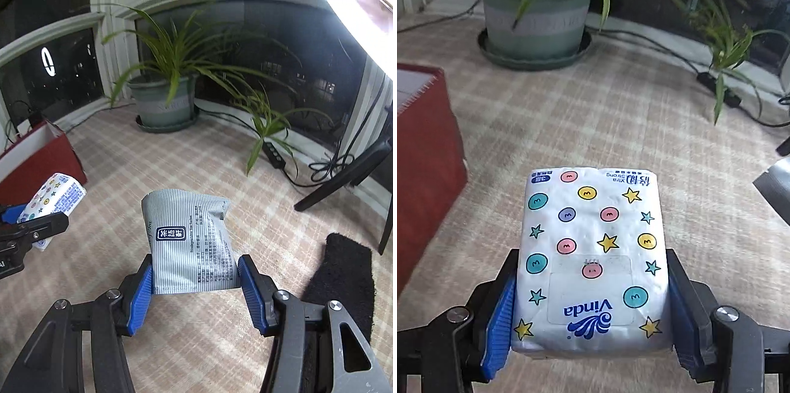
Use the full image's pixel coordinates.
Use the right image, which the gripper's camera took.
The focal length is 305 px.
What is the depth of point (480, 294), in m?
0.086
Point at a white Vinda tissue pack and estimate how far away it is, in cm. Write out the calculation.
Pixel: (593, 259)
Endpoints: (516, 263), (667, 261)
Span in the image = √((667 − 516)² + (263 − 261)²) = 151 px
True span ≈ 5.1 cm
Distance = focal length × true span ÷ span in the image = 305 × 5.1 ÷ 151 = 10.3 cm
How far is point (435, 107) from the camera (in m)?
0.155
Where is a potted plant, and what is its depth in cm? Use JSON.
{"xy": [536, 16], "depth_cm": 29.0}
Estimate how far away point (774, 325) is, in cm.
18.0
